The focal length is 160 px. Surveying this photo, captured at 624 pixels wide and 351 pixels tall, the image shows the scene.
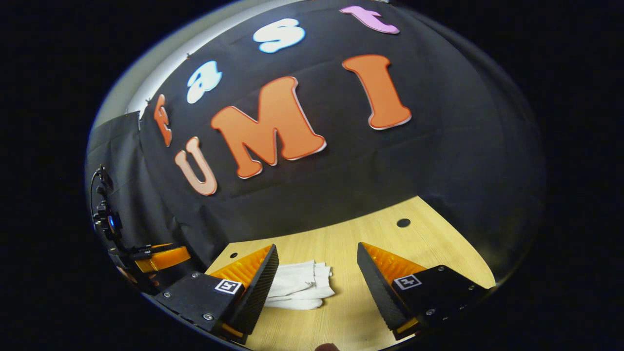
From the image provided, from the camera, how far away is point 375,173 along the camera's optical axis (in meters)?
0.517

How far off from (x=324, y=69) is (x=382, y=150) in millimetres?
354

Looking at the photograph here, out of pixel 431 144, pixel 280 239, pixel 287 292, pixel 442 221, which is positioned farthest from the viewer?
pixel 280 239

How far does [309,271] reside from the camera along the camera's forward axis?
1.339 ft

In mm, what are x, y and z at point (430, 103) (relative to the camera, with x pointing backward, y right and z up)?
(-371, 416, 308)

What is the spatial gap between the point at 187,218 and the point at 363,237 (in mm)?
929

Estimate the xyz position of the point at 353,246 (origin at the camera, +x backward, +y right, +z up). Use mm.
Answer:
(-477, 138, -261)

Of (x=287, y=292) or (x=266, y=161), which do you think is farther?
(x=266, y=161)

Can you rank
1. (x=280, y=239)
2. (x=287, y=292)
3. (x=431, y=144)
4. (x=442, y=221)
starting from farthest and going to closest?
(x=280, y=239)
(x=431, y=144)
(x=442, y=221)
(x=287, y=292)

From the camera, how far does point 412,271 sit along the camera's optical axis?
0.252 feet

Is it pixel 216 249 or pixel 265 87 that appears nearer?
pixel 265 87

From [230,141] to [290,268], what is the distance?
548 mm

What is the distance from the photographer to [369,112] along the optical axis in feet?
1.372

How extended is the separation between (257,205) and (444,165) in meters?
0.806

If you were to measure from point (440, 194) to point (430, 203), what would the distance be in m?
0.070

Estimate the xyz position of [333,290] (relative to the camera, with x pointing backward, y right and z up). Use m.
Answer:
(-0.318, 0.055, -0.343)

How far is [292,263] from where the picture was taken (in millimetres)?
482

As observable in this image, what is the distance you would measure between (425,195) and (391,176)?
236 mm

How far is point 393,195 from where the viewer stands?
0.565 meters

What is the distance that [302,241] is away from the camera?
0.614 meters

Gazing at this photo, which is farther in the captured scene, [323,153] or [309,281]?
[323,153]

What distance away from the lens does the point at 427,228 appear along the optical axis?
39.4 centimetres

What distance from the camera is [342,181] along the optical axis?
53.6 centimetres
